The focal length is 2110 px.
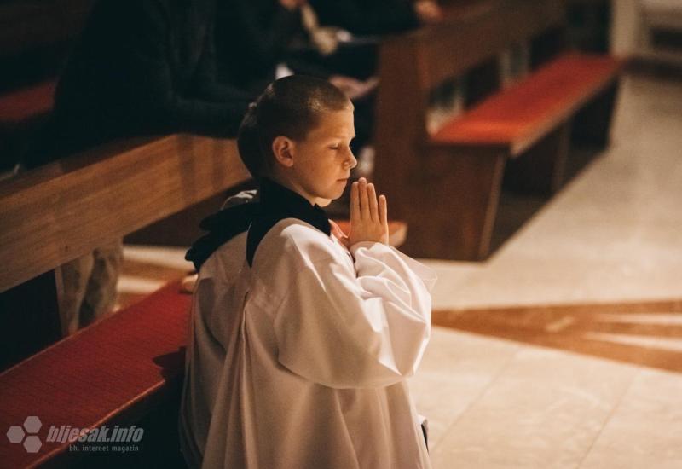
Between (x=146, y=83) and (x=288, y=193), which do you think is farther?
(x=146, y=83)

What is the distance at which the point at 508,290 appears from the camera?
8.72m

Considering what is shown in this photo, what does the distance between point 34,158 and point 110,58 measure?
431mm

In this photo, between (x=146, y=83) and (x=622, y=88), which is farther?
(x=622, y=88)

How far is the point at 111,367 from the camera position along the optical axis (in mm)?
5129

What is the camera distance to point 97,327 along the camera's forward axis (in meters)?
5.62

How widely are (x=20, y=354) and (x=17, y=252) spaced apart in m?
0.92

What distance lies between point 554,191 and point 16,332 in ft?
19.6

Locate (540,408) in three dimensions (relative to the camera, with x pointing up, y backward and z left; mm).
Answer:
(-547, -6672, -628)

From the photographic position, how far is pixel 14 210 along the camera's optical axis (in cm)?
493

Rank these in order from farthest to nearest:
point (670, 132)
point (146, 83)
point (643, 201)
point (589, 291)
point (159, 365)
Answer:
1. point (670, 132)
2. point (643, 201)
3. point (589, 291)
4. point (146, 83)
5. point (159, 365)

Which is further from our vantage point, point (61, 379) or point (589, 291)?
point (589, 291)

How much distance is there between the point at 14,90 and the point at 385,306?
294 inches

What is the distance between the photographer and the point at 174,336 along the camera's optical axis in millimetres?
5500

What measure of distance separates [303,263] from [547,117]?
5960 millimetres

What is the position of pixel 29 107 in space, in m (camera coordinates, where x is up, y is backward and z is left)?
(0.59, -9.84, 1.45)

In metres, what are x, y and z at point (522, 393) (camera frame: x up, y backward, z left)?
(-0.52, -6.87, -0.59)

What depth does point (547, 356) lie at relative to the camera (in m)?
7.43

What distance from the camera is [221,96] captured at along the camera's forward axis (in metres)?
6.85

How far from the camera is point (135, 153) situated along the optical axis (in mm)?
5918

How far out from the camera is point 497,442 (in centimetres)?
625

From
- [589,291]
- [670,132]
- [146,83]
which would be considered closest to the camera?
[146,83]

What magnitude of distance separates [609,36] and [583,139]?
5.03 metres
